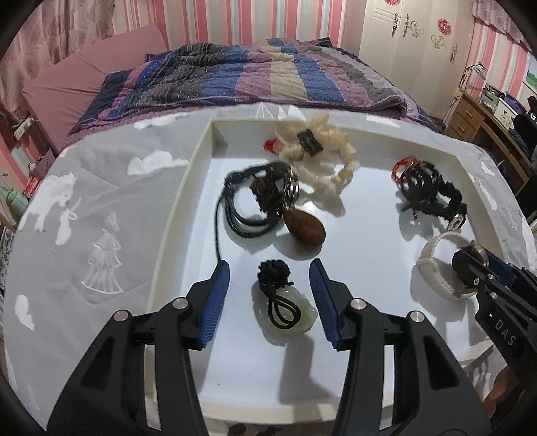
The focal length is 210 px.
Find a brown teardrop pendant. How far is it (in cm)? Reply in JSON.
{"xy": [307, 229], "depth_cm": 14.4}
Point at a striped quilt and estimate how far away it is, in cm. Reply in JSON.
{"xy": [255, 76], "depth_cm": 90.2}
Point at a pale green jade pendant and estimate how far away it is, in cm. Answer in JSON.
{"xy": [295, 313], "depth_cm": 11.4}
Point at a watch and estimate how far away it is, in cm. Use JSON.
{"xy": [436, 265], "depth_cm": 12.0}
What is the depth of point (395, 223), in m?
0.168
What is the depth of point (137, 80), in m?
0.938
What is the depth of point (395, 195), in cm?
18.7
